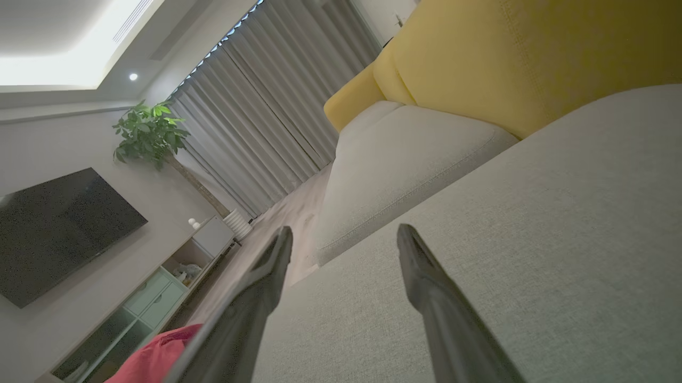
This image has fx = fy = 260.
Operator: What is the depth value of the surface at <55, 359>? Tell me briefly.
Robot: The depth is 1.58 m.
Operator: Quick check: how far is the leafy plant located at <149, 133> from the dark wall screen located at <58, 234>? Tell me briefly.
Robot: Around 1.41 m, point to point.
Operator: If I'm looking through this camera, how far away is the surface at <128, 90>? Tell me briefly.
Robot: Its depth is about 3.21 m.
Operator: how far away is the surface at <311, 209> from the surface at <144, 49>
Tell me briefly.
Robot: I get 2.71 m.
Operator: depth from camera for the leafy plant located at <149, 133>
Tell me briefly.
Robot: It's 2.84 m away.
